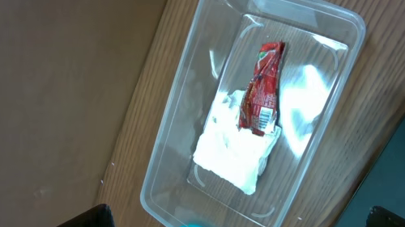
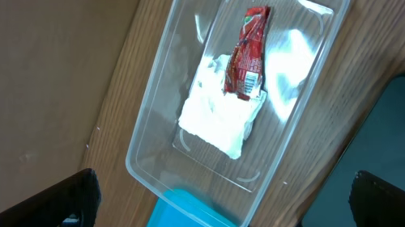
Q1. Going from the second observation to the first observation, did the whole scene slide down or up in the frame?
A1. Down

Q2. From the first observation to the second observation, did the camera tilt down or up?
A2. Down

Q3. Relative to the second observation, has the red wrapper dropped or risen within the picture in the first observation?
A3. Dropped

